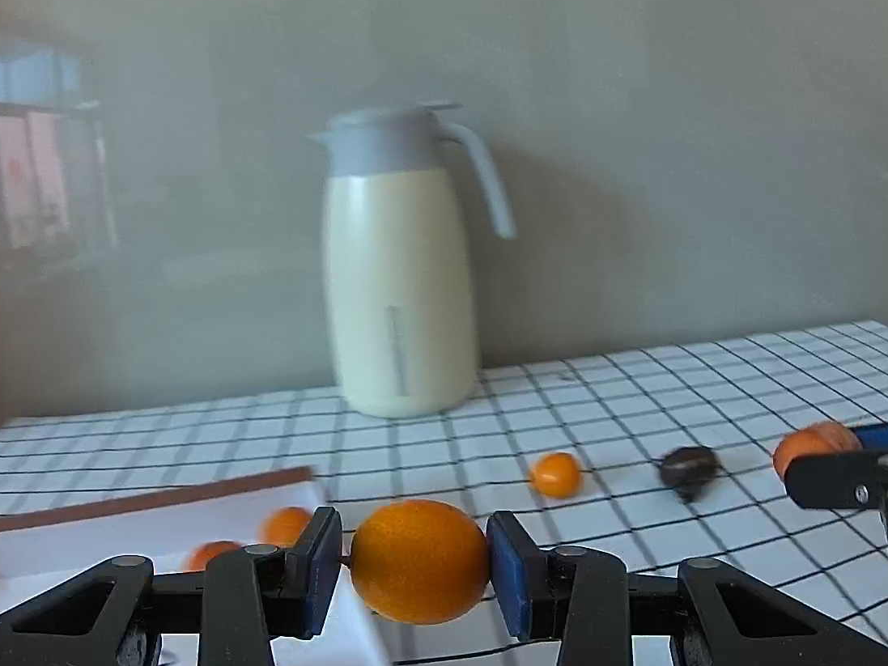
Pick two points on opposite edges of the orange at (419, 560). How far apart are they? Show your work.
Real size ≈ 2.9 cm
Opposite edges: (416, 623), (423, 500)
Apparent size = √((423 − 416)² + (623 − 500)²) = 123 px
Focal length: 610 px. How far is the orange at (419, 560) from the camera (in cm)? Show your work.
Distance from the camera = focal length × real size ÷ apparent size = 610 × 2.9 ÷ 123 = 14.4 cm
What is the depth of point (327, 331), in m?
0.643
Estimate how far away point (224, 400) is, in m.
0.631
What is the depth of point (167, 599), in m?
0.089
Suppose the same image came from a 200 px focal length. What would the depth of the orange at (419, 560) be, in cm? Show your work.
Distance from the camera = focal length × real size ÷ apparent size = 200 × 2.9 ÷ 123 = 4.7 cm
